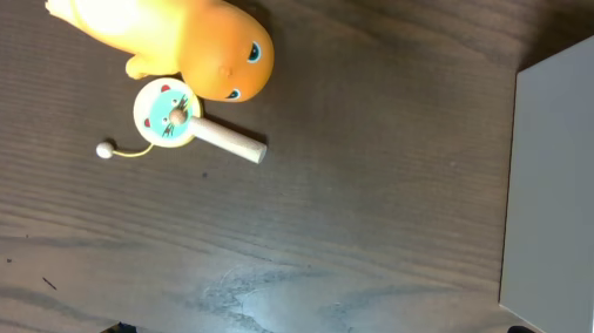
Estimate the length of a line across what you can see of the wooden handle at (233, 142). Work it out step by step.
Actual span ≈ 5.8 cm
Edges: (189, 123), (263, 155)
Apparent span = sqrt((263 - 189)^2 + (155 - 123)^2) = 81 px
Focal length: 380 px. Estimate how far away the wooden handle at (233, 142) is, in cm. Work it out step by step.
Distance from the camera = focal length * actual span / apparent span = 380 * 5.8 / 81 = 27.2 cm
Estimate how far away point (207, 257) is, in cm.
29.8
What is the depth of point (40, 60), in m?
0.28
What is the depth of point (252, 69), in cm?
23.4
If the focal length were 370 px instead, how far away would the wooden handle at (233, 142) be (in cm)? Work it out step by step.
Distance from the camera = focal length * actual span / apparent span = 370 * 5.8 / 81 = 26.5 cm
